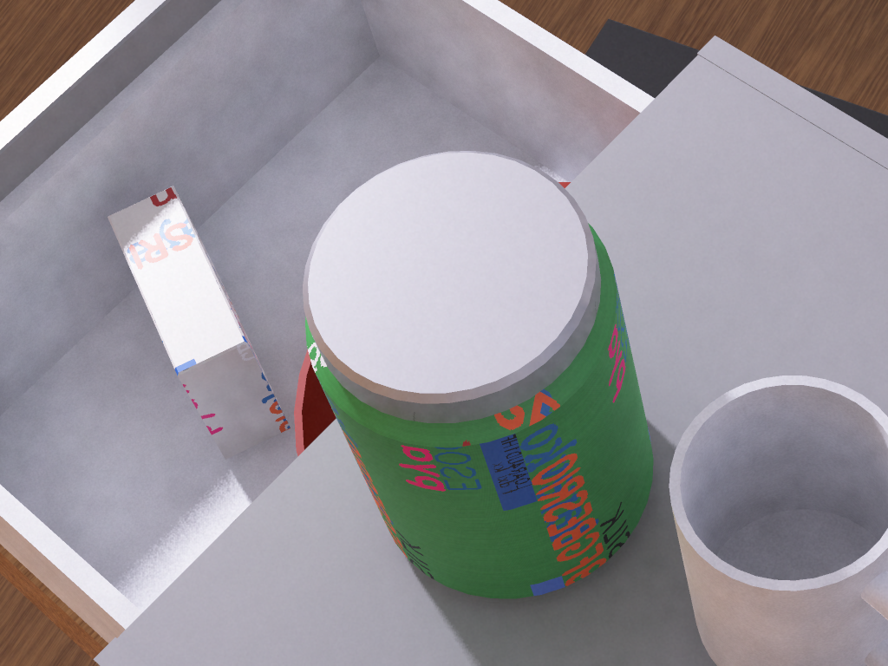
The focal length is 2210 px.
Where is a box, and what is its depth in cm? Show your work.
Location: (198, 323)
Opposite edges: (139, 201), (254, 445)
Size in pixels = sqrt((254 - 139)^2 + (445 - 201)^2) = 270 px
Physical size ≈ 10.6 cm
Distance = focal length * physical size / size in pixels = 2210 * 10.6 / 270 = 86.8 cm
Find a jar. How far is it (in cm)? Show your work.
Location: (481, 371)
Opposite edges: (346, 438), (621, 310)
Size in pixels = sqrt((621 - 346)^2 + (438 - 310)^2) = 303 px
Physical size ≈ 8.6 cm
Distance = focal length * physical size / size in pixels = 2210 * 8.6 / 303 = 62.7 cm
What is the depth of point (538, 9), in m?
2.371
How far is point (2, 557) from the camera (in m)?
0.929
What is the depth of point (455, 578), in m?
0.677
